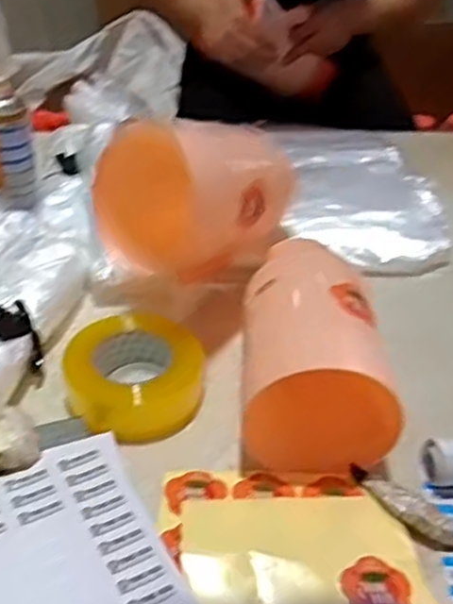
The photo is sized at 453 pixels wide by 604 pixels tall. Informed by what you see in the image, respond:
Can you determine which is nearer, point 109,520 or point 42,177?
point 109,520

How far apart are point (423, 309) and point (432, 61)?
1.20 m

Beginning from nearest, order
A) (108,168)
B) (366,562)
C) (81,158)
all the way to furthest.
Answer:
(366,562)
(108,168)
(81,158)

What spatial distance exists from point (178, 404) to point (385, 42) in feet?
4.99

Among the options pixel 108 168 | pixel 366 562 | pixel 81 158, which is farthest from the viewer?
pixel 81 158

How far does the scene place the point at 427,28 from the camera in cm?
183.5

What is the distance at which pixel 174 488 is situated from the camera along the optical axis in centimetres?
61.5

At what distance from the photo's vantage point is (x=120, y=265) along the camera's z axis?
2.758 feet

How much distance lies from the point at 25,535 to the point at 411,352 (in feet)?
1.78

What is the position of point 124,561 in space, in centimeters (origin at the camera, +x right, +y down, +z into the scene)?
(-7.9, 20.0, 52.5)

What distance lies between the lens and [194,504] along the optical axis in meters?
0.59

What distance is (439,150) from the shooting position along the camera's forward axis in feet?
3.77

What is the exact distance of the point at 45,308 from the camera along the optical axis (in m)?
0.77

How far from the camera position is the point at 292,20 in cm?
126.3

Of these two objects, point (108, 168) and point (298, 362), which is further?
point (108, 168)

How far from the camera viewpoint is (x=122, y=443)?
0.67 metres

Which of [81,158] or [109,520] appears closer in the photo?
[109,520]

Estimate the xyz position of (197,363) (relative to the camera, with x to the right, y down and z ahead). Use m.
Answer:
(-0.030, 0.066, 0.727)

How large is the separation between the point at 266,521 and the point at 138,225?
306 mm

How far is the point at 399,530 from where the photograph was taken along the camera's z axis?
0.59 meters

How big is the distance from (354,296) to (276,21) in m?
0.74

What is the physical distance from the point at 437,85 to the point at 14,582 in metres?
1.74

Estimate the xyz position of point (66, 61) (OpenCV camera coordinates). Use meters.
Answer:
(-0.466, -0.680, 2.122)
